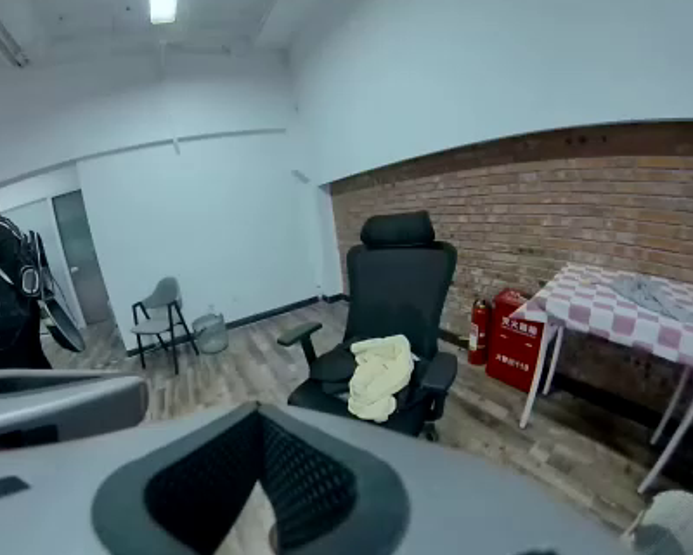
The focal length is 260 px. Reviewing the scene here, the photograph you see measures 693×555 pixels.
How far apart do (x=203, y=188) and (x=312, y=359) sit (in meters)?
2.030

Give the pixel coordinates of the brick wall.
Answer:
(589, 202)

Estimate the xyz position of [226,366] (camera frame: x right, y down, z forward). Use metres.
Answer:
(-0.962, 0.754, 1.926)

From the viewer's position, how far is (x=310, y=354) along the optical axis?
1.125 meters

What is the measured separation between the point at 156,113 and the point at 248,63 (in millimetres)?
1133

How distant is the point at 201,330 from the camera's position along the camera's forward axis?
6.710 ft

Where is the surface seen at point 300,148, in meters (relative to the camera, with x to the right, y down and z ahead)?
(-0.446, -1.437, 2.716)

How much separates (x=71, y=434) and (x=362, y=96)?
7.854 feet

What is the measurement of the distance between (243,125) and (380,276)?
2.185m

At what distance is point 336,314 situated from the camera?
111.68 inches

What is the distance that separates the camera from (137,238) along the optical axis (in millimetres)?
1883

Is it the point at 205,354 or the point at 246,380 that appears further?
the point at 205,354

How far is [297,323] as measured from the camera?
2.689m

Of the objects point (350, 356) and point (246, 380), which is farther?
point (246, 380)

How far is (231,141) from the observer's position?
226.2cm

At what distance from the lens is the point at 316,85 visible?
88.82 inches

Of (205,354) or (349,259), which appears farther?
(205,354)

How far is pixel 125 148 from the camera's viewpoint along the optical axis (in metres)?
1.667
